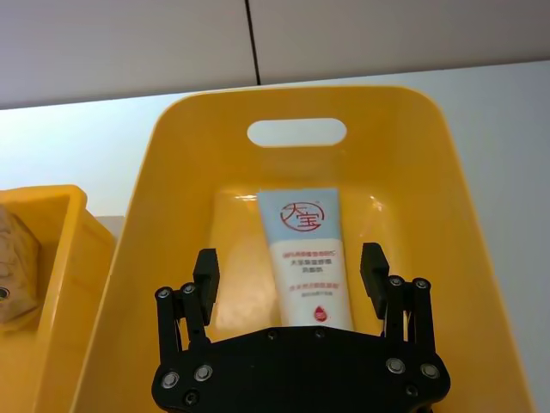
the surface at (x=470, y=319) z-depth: 0.20 metres
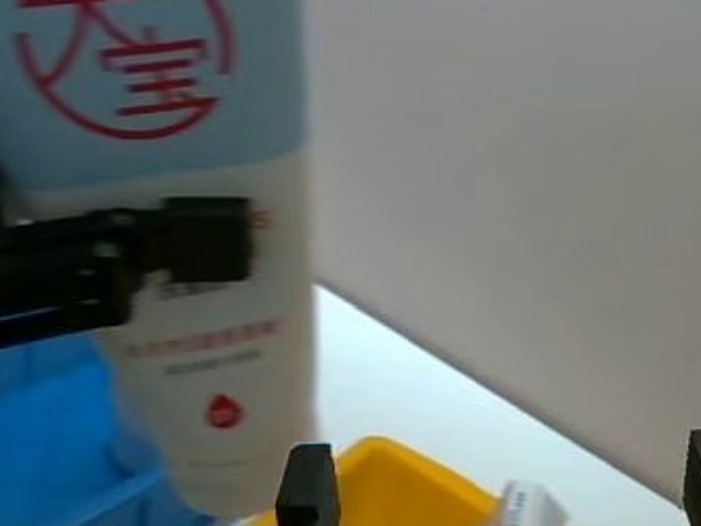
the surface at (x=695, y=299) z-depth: 0.53 metres
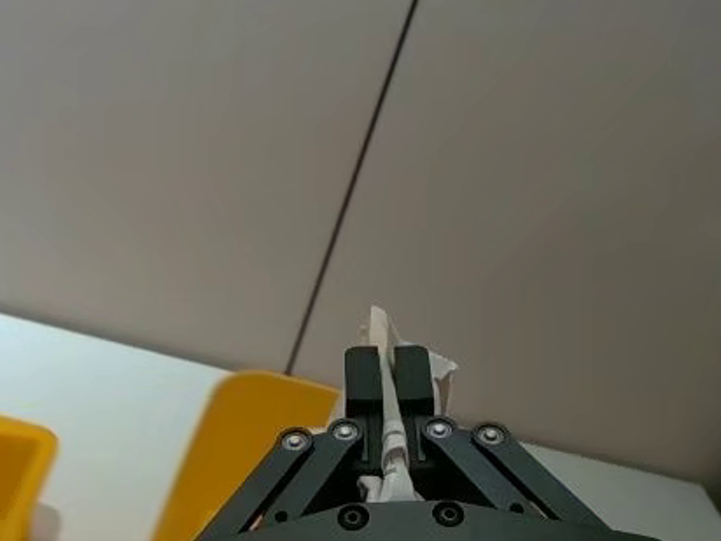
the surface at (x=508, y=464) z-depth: 0.14 metres
